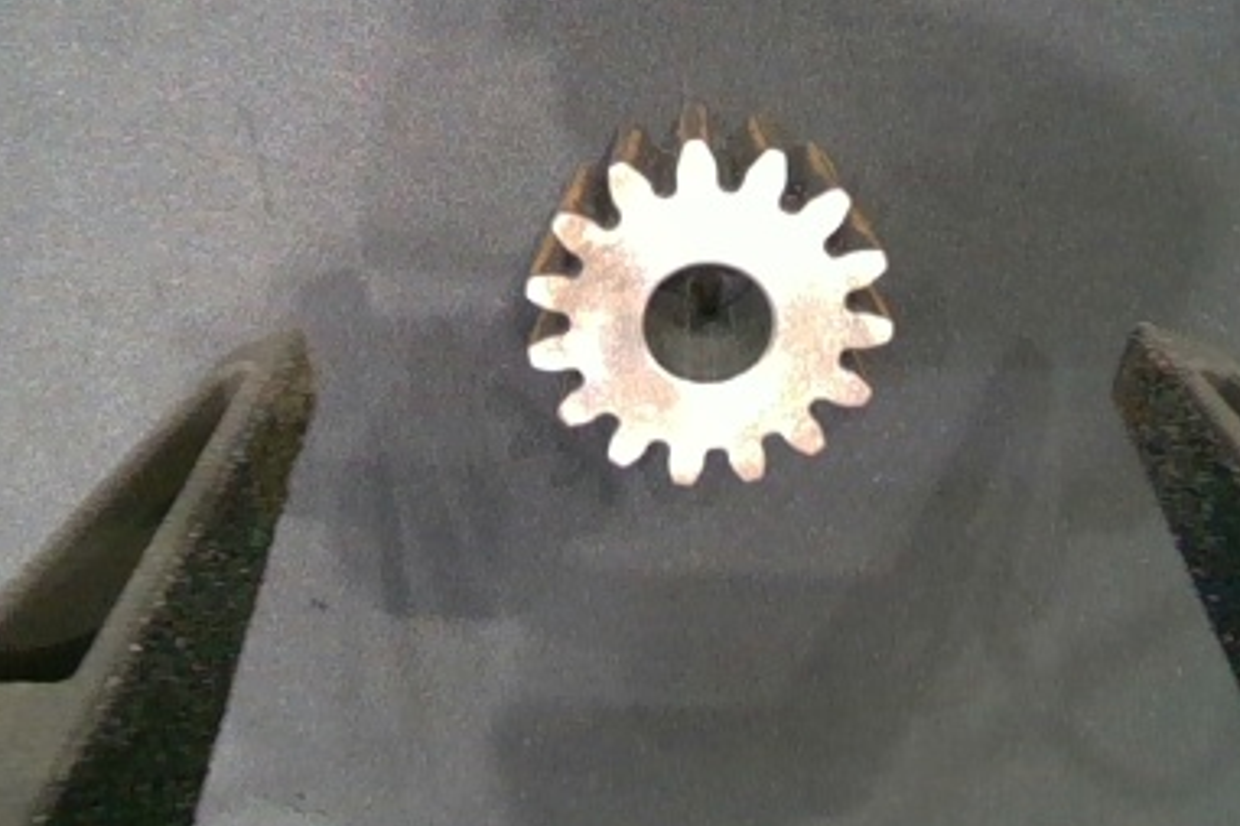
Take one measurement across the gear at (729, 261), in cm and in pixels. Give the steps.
Physical size ≈ 3.8 cm
Edges: (657, 441), (775, 148)
Apparent size = √((775 − 657)² + (441 − 148)²) = 316 px
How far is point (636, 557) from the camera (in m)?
0.167
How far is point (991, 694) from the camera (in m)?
0.175
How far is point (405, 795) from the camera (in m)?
0.191
